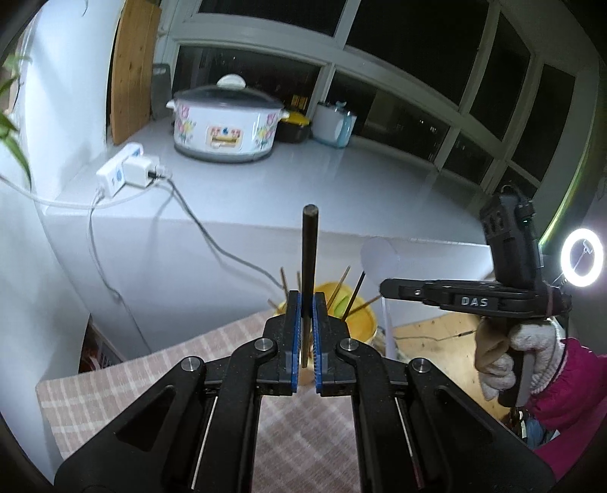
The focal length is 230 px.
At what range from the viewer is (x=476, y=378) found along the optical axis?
655 mm

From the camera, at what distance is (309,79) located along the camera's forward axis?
0.859m

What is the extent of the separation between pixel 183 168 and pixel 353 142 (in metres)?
0.834

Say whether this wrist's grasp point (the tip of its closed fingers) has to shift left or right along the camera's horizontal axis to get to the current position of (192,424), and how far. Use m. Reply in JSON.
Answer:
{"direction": "left", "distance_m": 0.032}

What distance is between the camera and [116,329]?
452 mm

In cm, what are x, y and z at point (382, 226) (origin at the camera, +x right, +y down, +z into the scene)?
(16.0, -2.6, 46.1)

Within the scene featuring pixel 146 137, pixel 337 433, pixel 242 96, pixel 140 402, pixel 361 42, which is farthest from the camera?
pixel 361 42

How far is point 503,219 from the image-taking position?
13.7 centimetres

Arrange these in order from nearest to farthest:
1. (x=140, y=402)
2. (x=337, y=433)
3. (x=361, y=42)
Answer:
(x=140, y=402) → (x=337, y=433) → (x=361, y=42)

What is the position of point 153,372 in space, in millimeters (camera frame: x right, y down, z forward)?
(-248, 219, 275)

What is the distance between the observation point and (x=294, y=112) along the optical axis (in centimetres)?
70.1

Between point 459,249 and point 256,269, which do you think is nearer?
point 256,269

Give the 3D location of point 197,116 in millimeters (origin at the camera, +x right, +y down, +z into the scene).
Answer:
(-216, -247, 389)

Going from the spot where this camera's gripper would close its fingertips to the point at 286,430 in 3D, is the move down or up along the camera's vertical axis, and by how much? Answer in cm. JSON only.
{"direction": "down", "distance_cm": 26.8}

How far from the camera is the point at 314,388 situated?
1.138ft

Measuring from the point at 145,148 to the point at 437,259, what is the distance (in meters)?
0.821

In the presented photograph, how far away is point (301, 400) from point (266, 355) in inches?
13.45

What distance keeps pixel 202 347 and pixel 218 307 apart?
128 mm

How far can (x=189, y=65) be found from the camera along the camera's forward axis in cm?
68.8

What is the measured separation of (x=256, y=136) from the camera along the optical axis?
46.5 cm

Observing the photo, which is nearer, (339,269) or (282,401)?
(282,401)

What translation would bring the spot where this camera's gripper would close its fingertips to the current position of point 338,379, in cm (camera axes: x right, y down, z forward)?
(1.1, 1.0, -6.6)

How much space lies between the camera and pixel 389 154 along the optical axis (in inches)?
42.78

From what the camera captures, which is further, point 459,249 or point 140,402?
point 459,249

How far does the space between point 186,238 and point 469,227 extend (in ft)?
2.709

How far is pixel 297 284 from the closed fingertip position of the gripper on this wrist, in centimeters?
33.3

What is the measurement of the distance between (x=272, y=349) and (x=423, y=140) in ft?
4.727
